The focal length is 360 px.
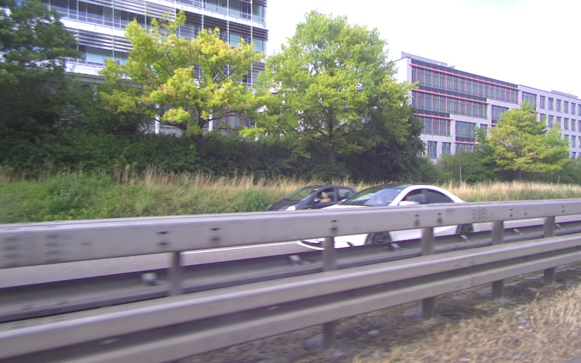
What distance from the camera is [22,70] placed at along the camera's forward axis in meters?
14.4

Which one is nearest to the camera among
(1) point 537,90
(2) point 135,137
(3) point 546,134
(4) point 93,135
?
(4) point 93,135

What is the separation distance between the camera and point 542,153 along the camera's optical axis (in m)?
40.7

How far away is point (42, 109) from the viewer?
70.1 feet

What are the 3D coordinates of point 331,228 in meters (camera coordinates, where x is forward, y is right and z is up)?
(2.98, 0.34, -0.37)

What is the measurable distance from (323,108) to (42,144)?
17959 mm

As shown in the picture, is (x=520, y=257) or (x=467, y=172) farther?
(x=467, y=172)

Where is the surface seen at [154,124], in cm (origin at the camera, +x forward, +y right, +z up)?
(3236, -1257, 510)

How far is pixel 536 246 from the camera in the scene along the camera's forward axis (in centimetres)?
426

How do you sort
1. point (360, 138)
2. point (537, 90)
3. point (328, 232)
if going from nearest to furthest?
point (328, 232) < point (360, 138) < point (537, 90)

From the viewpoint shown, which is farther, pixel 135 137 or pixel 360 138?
pixel 360 138

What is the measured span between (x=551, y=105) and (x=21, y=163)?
8951cm

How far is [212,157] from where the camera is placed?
22.2 metres

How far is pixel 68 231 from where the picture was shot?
10.9 metres

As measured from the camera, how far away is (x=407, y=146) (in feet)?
105

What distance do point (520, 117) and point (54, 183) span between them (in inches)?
1887

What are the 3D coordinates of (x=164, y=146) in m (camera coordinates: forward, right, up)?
(21.45, -7.72, 2.08)

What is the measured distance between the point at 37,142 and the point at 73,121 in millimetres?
4583

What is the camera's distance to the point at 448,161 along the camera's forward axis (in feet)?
148

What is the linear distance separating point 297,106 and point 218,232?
13.8 metres

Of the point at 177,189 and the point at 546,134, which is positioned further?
the point at 546,134

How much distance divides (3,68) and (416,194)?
15.4m

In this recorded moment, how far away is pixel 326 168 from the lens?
27.0m
